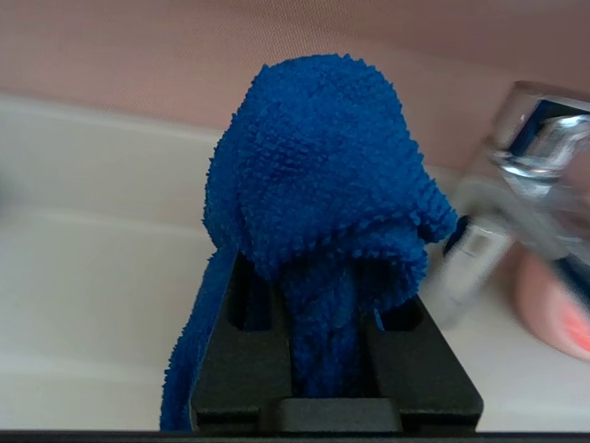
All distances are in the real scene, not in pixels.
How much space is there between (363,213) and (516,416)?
254mm

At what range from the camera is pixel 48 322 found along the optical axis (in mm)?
232

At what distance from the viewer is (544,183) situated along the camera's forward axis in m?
0.214

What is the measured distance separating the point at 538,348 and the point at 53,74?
1.270 ft

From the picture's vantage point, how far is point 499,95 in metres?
0.289

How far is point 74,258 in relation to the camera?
10.79 inches

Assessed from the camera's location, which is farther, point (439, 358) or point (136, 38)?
point (136, 38)

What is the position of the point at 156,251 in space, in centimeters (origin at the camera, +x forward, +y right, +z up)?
(29.6, -10.5, -2.3)

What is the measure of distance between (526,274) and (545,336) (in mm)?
48

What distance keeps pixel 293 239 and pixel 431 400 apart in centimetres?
3.8

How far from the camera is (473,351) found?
0.285m

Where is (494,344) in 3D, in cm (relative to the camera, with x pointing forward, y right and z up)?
(29.3, 14.3, -8.9)

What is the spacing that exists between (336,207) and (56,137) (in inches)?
10.40

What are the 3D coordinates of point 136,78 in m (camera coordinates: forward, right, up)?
(0.258, -0.106, 0.095)

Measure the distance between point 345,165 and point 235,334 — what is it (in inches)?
1.65

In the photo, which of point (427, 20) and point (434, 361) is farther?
point (427, 20)

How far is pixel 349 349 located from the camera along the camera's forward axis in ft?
0.274

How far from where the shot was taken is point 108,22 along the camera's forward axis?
0.238 m

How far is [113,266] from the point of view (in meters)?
0.277

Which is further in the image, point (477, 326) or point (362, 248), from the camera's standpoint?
point (477, 326)

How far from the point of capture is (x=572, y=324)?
11.28 inches
